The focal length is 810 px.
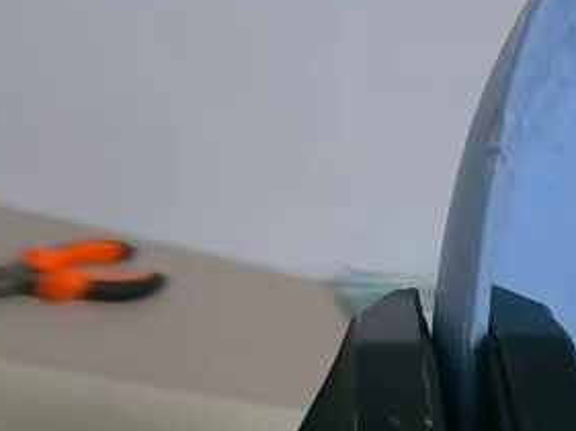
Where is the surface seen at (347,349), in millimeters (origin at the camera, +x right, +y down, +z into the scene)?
(6, 13, 79)

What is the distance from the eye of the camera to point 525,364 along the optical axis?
2.87 inches

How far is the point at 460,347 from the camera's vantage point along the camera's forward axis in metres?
0.08

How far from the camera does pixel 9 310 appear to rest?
1.536 feet

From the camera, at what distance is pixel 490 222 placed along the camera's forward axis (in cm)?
8.3

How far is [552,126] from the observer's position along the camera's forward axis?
0.421ft

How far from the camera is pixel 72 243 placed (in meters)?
0.58

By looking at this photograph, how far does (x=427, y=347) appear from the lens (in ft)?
0.26

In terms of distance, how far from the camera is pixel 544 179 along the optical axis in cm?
12.6

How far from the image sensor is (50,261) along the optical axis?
51.6 centimetres
